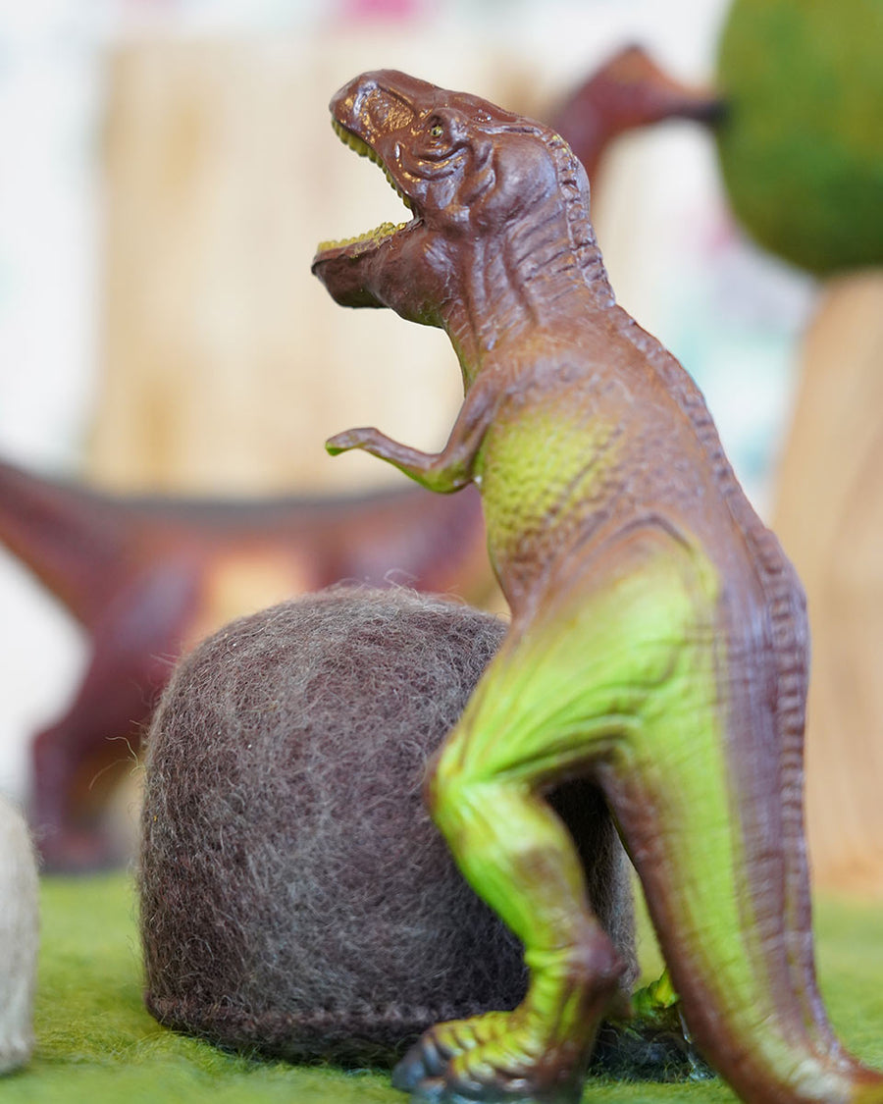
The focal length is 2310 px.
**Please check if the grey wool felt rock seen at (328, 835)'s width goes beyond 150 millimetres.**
No.

